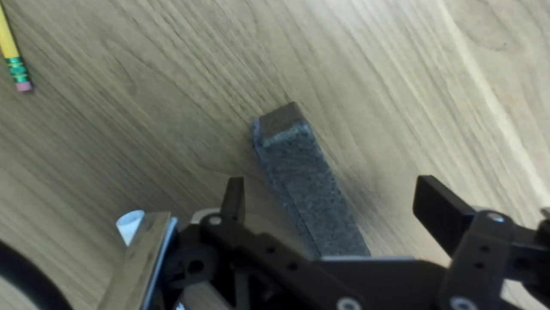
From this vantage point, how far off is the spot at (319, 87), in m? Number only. 0.200
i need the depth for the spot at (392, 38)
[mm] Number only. 189
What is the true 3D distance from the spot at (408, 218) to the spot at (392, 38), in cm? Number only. 12.8
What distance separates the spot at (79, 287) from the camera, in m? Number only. 0.249
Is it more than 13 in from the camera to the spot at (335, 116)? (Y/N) N
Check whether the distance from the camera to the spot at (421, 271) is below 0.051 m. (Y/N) N
